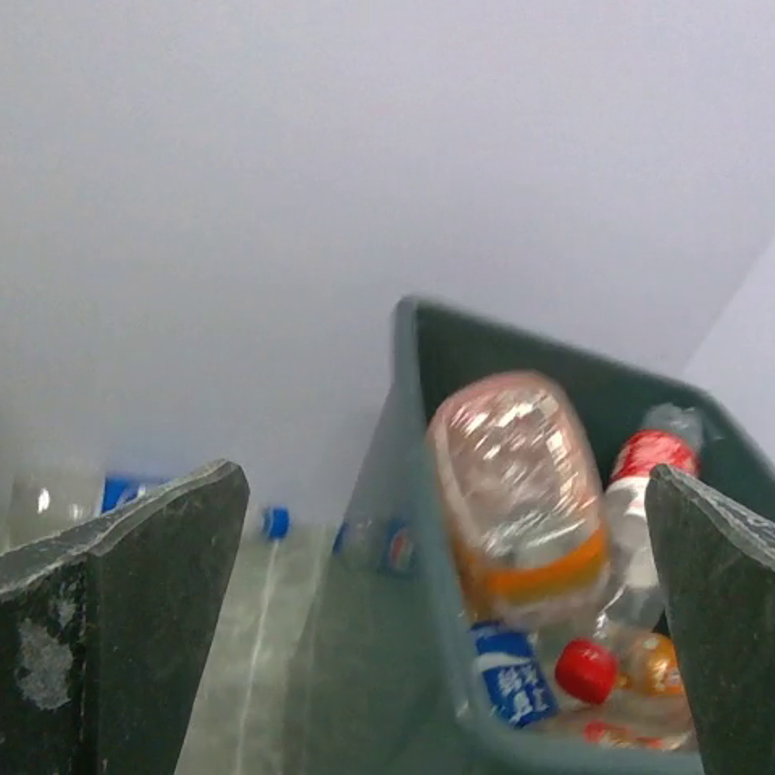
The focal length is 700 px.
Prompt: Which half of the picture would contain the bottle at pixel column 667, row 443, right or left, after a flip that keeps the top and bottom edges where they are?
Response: Left.

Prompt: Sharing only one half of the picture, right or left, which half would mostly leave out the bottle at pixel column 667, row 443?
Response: Left.

